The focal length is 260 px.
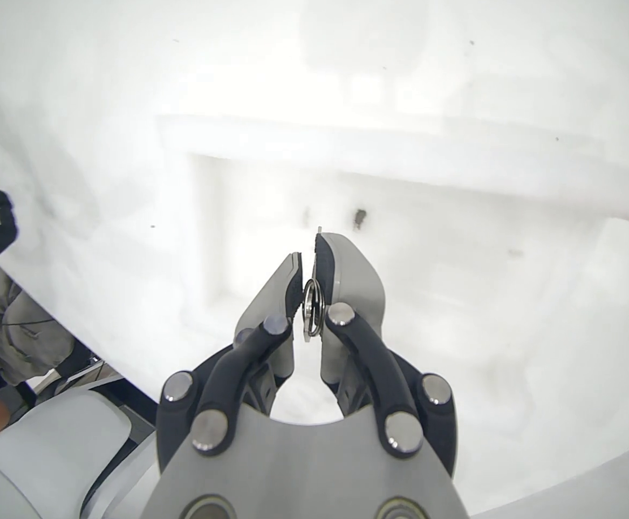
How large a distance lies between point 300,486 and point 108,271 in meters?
0.359

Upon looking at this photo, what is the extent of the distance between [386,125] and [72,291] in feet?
1.522

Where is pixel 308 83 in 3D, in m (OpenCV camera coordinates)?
(-0.005, -0.111, 0.158)

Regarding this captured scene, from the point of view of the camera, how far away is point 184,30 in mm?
168

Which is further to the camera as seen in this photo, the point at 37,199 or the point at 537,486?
the point at 37,199

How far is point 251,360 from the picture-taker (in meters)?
0.075

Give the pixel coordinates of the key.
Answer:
[312, 306]

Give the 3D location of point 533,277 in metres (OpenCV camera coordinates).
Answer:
(0.132, 0.011, 0.149)

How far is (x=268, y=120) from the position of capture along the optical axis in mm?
172

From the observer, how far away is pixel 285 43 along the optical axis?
6.00 inches

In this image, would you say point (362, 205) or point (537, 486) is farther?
point (537, 486)

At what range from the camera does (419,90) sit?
14.0 centimetres

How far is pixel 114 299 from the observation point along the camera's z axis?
327 millimetres

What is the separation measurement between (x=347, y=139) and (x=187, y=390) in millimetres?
148

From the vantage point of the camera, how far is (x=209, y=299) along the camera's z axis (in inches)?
10.36

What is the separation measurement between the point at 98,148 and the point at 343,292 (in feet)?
0.942

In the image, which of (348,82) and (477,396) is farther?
(477,396)

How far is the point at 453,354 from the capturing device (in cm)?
18.7
